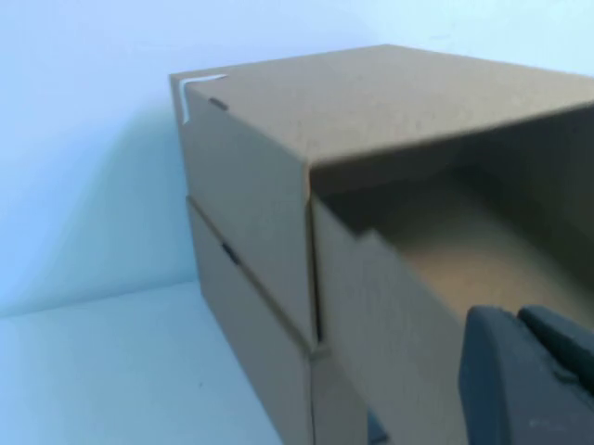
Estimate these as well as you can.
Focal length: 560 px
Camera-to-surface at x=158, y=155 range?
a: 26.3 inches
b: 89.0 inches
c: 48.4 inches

a

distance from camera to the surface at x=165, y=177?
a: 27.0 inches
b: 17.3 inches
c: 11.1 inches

a

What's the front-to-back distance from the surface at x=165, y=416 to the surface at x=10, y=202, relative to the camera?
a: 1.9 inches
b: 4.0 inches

b

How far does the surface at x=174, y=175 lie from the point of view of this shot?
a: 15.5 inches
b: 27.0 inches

b

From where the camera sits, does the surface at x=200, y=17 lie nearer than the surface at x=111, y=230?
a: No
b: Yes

b

